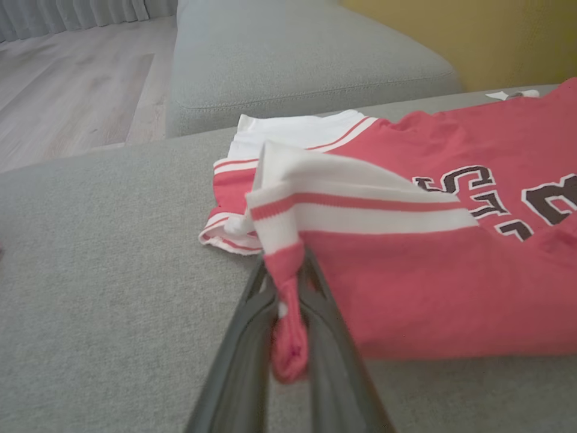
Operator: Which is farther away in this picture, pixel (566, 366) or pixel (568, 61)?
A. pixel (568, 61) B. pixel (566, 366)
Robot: A. pixel (568, 61)
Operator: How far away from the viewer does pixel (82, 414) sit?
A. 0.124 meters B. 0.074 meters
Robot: A. 0.124 meters
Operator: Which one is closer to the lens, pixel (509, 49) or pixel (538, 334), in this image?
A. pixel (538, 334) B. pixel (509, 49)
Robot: A. pixel (538, 334)
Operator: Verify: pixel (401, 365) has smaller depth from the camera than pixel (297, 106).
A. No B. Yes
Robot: B. Yes
